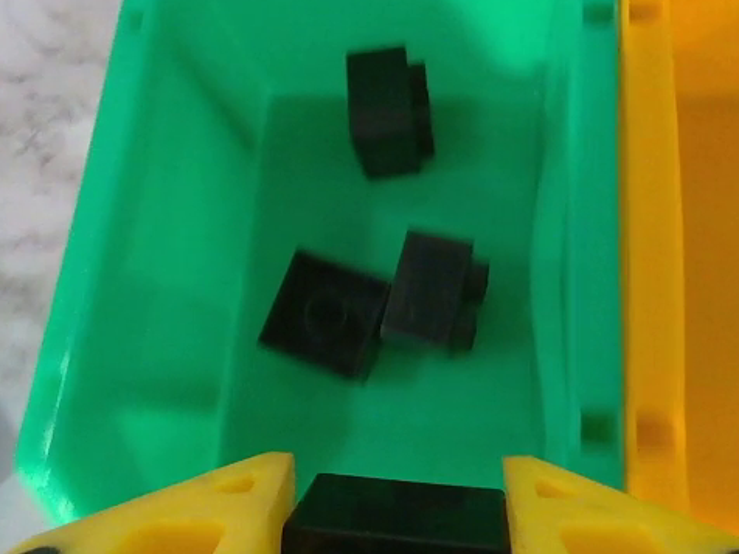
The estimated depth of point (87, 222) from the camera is 13.9 cm.
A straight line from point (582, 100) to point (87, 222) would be 11.3 cm long.
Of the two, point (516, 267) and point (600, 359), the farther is point (516, 267).
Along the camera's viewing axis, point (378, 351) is 18.6 cm out.
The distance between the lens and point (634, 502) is 7.5 cm.
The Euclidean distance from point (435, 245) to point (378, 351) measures 3.9 cm.
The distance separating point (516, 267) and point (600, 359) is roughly 8.4 cm.
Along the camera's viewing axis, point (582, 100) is 12.7 cm out.
